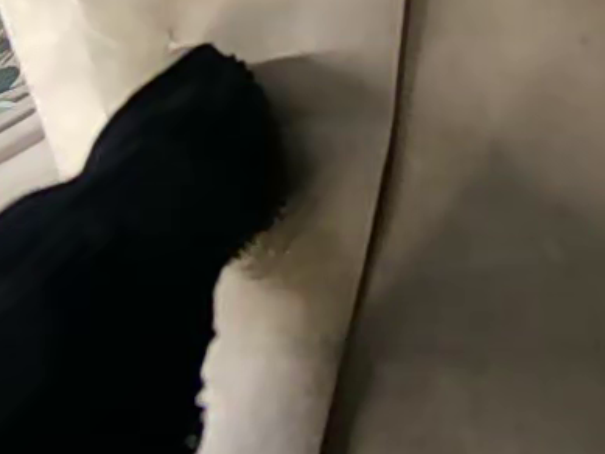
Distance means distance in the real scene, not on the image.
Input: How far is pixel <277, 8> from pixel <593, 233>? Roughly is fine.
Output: 5 cm.
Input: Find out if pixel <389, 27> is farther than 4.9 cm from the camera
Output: Yes.
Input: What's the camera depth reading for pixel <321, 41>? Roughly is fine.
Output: 12 cm.
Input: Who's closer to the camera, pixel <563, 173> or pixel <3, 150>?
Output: Pixel <563, 173>.
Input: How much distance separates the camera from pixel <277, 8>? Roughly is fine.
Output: 12 cm.
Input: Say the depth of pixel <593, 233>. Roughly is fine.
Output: 11 cm.
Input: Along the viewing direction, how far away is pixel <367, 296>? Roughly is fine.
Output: 12 cm.
